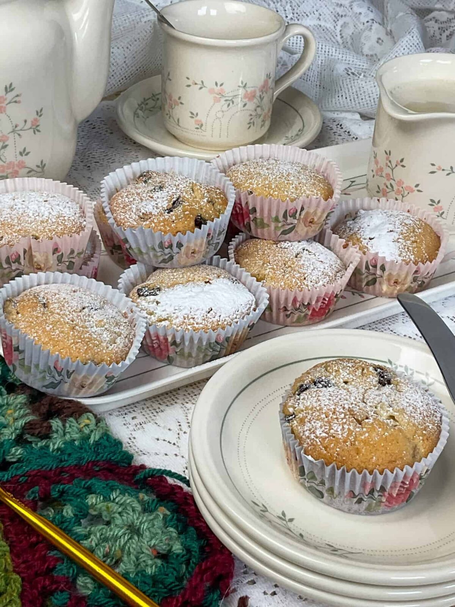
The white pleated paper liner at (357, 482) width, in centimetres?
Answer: 6.2
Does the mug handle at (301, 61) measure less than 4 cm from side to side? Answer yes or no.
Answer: Yes
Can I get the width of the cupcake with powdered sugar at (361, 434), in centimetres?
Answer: 7.0
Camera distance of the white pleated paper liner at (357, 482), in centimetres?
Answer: 46.4
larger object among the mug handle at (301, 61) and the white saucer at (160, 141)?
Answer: white saucer
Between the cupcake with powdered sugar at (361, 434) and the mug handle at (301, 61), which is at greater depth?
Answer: mug handle
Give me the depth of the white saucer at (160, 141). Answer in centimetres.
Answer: 72.1
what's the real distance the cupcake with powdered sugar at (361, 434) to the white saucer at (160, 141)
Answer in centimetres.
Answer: 31.6
